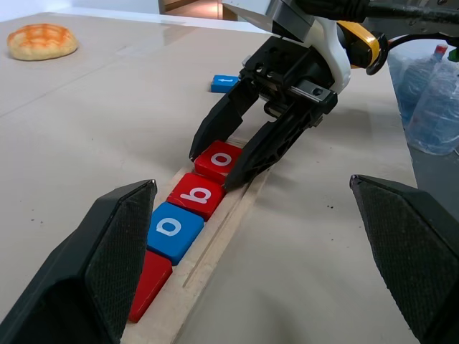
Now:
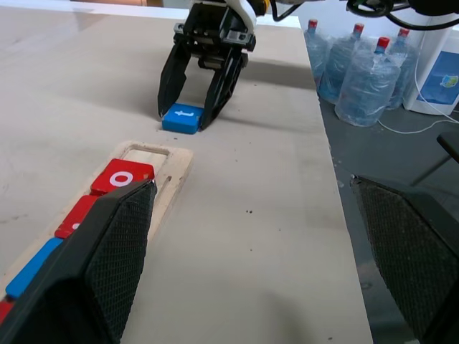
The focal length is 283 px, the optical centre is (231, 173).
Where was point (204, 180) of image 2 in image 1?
[286, 177]
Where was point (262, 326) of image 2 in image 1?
[340, 308]
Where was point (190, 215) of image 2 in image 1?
[273, 205]
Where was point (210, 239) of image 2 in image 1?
[292, 228]
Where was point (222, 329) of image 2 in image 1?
[303, 304]
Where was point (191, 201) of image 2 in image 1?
[274, 193]
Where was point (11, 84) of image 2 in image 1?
[120, 81]
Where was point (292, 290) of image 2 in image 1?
[370, 284]
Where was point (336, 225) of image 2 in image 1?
hidden
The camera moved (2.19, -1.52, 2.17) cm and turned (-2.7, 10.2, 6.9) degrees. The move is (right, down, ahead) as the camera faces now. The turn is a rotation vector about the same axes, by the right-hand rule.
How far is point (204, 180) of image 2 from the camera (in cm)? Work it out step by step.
In image 1: (286, 177)
Lens distortion: small
Corrected for the turn = (286, 177) rotated by (2.7, -10.2, -6.9) degrees = (234, 160)
Parallax in x = 234 - 204 = 30 px
Pixels from centre = 234 - 231 = 3 px
Depth = (focal length * move right - pixels from centre * move ahead) / parallax = (283 * 2.19 - 3 * 2.17) / 30 = (619.77 - 6.51) / 30 = 613.26 / 30 = 20.4 cm
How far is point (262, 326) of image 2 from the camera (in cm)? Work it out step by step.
In image 1: (340, 308)
Lens distortion: small
Corrected for the turn = (340, 308) rotated by (2.7, -10.2, -6.9) degrees = (297, 275)
Parallax in y = 275 - 326 = -51 px
Pixels from centre = 275 - 173 = 102 px
Depth = (focal length * move down - pixels from centre * move ahead) / parallax = (283 * (-1.52) - 102 * 2.17) / (-51) = (-430.16 - 221.34) / (-51) = -651.5 / (-51) = 12.8 cm
